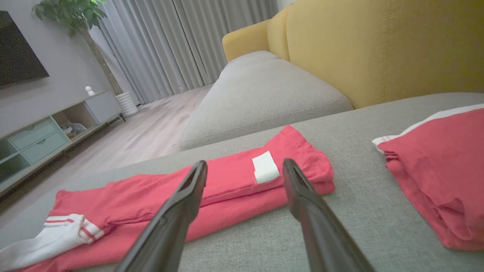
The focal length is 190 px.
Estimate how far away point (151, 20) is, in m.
3.038
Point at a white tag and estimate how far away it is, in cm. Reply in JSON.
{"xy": [266, 173], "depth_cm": 20.1}
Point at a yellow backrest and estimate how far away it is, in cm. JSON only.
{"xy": [392, 49], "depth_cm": 40.1}
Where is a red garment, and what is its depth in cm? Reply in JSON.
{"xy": [120, 206], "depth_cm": 24.4}
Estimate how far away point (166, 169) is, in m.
0.356
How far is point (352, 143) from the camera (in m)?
0.258
